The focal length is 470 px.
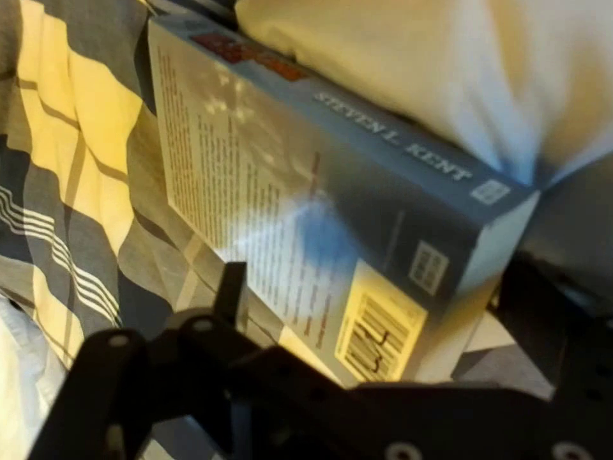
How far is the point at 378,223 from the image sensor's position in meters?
0.145

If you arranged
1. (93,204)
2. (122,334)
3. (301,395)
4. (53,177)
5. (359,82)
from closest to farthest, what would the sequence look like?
(301,395) → (122,334) → (359,82) → (93,204) → (53,177)

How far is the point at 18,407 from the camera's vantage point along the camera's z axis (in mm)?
555

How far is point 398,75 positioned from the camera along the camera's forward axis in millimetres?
150

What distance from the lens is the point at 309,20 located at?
170mm

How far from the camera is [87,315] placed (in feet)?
1.522

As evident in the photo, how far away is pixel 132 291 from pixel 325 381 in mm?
331

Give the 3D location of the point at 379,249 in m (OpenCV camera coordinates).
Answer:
(0.023, 0.006, 0.148)

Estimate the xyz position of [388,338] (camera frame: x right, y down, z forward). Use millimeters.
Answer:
(27, 36, 158)

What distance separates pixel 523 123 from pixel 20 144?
438 mm

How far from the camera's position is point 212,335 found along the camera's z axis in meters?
0.110

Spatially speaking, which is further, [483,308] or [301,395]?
[483,308]

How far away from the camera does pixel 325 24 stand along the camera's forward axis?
16.4 cm

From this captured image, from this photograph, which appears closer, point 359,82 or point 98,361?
point 98,361

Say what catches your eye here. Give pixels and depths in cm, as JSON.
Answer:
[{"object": "book", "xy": [279, 166], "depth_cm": 17.4}]

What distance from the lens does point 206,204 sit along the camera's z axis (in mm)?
234

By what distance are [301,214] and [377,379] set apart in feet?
0.215
